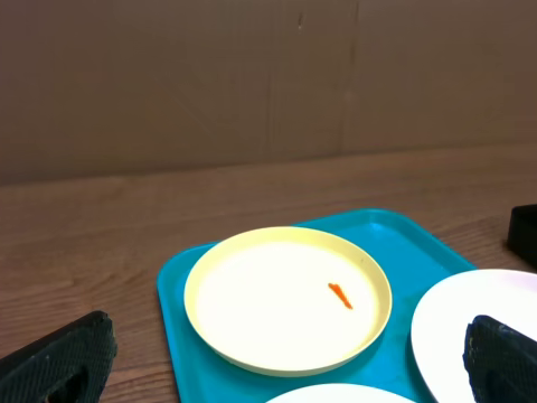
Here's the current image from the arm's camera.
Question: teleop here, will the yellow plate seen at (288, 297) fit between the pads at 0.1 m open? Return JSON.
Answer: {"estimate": false}

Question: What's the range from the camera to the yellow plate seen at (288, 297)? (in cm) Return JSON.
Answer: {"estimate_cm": 34.2}

